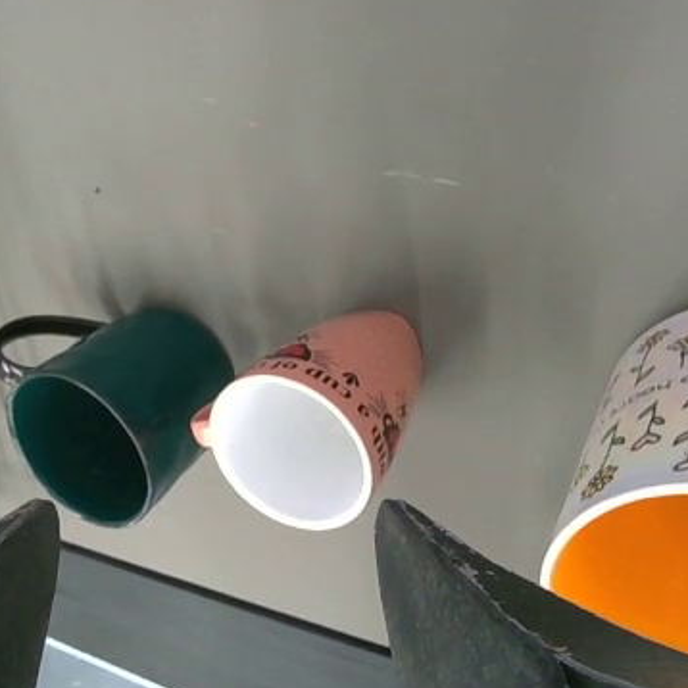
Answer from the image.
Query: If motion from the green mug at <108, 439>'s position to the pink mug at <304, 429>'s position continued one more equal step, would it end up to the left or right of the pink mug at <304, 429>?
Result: right
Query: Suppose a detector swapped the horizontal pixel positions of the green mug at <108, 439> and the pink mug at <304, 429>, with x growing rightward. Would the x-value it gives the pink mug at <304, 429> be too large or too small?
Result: too small
